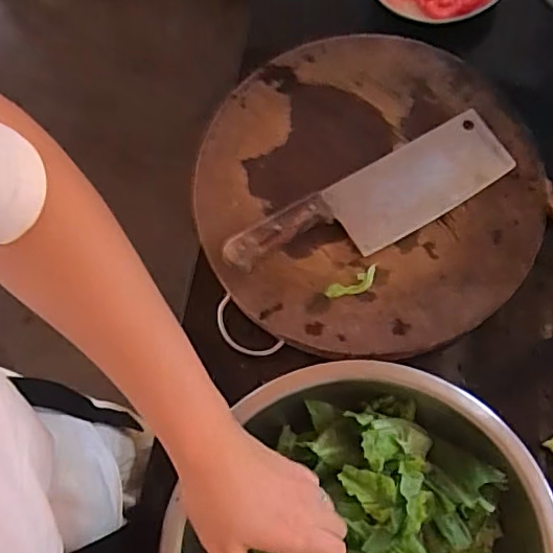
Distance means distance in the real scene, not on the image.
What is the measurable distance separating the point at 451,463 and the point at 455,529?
6.5 cm

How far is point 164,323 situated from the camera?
37.8 cm

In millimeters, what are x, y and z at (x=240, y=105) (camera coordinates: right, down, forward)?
(-36, -179, 642)

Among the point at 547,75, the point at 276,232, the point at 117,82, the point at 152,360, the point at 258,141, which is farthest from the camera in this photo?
the point at 117,82

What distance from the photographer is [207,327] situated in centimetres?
60.3

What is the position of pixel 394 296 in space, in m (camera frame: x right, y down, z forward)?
(0.115, 0.020, 0.563)

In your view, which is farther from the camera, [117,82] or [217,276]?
[117,82]

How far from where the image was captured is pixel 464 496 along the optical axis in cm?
46.8

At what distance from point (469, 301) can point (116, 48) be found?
61.45 inches

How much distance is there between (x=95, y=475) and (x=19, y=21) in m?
1.726

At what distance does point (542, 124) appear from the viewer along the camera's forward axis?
0.844 meters

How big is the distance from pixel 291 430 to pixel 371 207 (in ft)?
0.761

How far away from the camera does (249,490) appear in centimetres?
37.3

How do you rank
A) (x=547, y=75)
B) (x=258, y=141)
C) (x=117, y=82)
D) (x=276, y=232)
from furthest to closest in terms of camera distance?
(x=117, y=82) > (x=547, y=75) > (x=258, y=141) > (x=276, y=232)

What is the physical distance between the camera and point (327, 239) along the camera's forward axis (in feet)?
1.922

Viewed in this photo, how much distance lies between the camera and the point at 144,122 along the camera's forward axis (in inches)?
70.42

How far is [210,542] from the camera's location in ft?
1.208

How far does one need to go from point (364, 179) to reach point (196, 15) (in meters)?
1.342

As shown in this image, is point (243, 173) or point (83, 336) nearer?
point (83, 336)

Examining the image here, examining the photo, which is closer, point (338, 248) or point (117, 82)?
point (338, 248)

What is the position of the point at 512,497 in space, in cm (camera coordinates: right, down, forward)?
(20.8, 19.4, 49.1)

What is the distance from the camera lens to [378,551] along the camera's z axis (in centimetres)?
44.0

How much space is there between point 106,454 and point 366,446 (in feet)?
0.763
